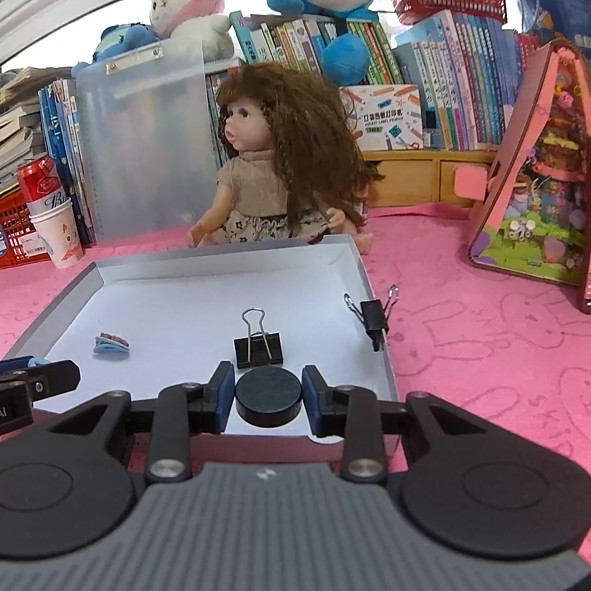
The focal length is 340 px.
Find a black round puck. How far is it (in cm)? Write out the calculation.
Location: (268, 397)
Edge pixels: (235, 396), (300, 396)
Span in the image = 300 - 235 = 65 px
Real span ≈ 2.3 cm
Distance from the camera = focal length · real span / span in the image = 340 · 2.3 / 65 = 12.0 cm
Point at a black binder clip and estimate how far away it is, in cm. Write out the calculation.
Location: (258, 346)
Edge pixels: (234, 340), (279, 334)
Span in the image = √((279 - 234)² + (340 - 334)²) = 45 px
Real span ≈ 3.3 cm
Distance from the camera = focal length · real span / span in the image = 340 · 3.3 / 45 = 24.9 cm
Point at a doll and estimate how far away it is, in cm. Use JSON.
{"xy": [271, 164], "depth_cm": 37.1}
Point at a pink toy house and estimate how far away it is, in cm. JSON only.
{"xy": [544, 172], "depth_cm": 23.3}
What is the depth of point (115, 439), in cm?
6.8
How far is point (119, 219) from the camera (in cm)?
49.2
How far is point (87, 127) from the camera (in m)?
0.443
